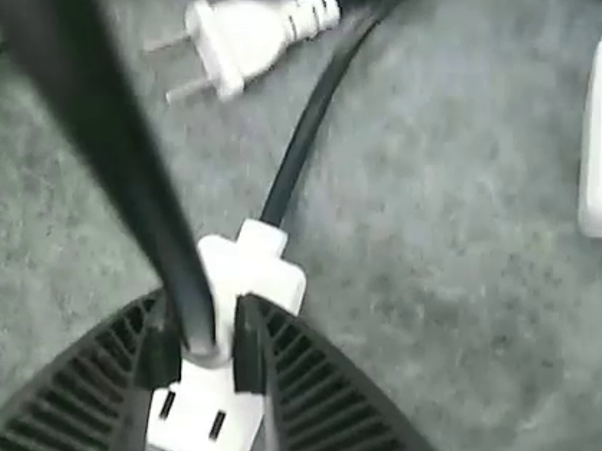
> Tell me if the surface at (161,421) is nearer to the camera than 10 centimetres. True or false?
false
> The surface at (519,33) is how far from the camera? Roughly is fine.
roughly 17 centimetres
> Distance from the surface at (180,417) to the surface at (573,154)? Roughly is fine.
roughly 12 centimetres
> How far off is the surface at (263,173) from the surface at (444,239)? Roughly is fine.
roughly 5 centimetres
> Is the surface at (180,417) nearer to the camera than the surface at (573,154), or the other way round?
the surface at (180,417)
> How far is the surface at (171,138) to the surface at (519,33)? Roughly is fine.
roughly 10 centimetres
